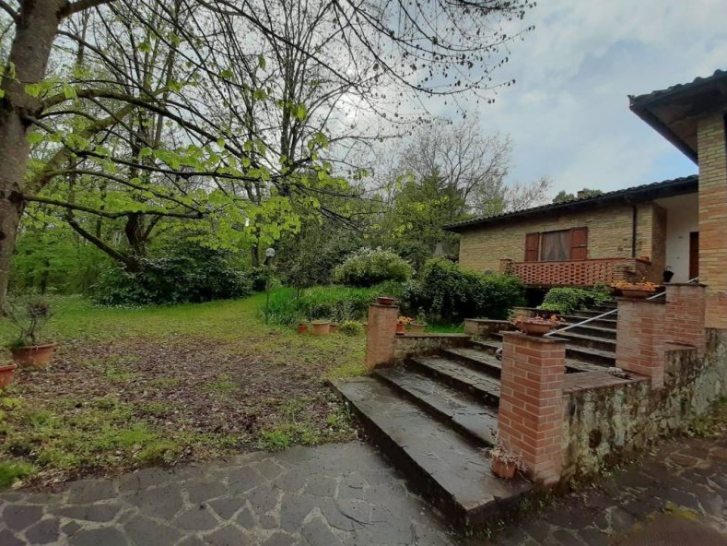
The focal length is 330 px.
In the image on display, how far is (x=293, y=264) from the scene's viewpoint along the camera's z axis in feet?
39.1

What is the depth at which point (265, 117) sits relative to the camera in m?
4.30

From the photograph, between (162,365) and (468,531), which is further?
(162,365)

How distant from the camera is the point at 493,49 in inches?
123

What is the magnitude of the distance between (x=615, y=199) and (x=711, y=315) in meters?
5.85

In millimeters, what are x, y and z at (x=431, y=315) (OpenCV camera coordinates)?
(2164, 1359, 10507)

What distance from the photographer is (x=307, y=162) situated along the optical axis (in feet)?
12.4

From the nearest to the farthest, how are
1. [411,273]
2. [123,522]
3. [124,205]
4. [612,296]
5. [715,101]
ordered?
1. [123,522]
2. [124,205]
3. [715,101]
4. [612,296]
5. [411,273]

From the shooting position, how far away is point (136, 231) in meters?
12.9

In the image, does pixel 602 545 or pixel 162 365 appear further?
pixel 162 365

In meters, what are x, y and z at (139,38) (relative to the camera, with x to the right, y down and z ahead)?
(-3.33, -3.49, 4.91)

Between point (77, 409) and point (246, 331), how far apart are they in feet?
16.3

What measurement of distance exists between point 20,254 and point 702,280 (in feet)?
67.0

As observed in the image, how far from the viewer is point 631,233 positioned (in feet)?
32.7

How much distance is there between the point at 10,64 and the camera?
2042 mm

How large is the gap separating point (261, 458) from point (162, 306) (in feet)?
37.3

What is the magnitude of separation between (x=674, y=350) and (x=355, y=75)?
5.18 metres

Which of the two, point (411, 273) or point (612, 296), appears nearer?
point (612, 296)

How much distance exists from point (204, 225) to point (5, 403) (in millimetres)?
3116

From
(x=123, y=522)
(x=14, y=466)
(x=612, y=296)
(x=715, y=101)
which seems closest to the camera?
(x=123, y=522)

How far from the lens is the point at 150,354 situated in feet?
20.8

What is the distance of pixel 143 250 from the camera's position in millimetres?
13195

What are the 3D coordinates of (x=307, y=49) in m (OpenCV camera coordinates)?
(-0.60, -2.37, 3.50)
